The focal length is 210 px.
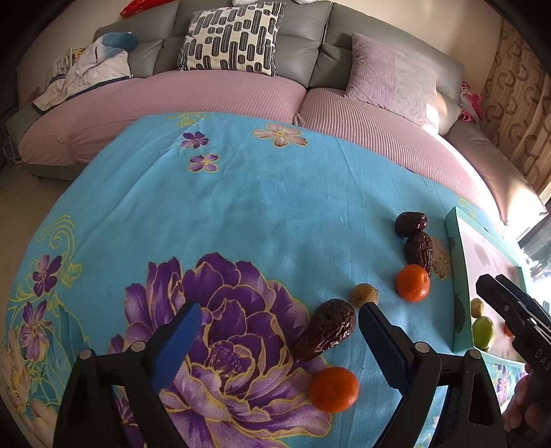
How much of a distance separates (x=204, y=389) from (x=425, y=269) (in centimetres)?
24.3

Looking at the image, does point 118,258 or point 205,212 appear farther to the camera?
point 205,212

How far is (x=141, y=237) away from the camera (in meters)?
0.169

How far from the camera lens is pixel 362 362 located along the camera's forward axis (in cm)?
14.5

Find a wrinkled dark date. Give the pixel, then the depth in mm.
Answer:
[327, 328], 135 mm

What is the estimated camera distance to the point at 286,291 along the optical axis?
17.2cm

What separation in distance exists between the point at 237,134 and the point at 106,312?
28.9cm

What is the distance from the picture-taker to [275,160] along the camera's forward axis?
268 mm

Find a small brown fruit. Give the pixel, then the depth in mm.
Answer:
(363, 294), 162 mm

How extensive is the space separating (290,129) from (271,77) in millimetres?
474

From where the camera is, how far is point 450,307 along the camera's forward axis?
18.8 centimetres

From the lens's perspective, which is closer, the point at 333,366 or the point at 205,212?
the point at 333,366

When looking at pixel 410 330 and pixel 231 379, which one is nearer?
pixel 231 379

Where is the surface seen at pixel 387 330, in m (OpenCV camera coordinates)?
(0.048, 0.039, 0.079)

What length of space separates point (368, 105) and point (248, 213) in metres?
0.637

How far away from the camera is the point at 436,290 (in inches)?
7.84

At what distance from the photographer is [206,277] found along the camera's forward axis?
164mm

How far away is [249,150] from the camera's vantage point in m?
0.271

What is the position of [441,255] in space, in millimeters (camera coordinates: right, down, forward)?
(229, 18, 234)
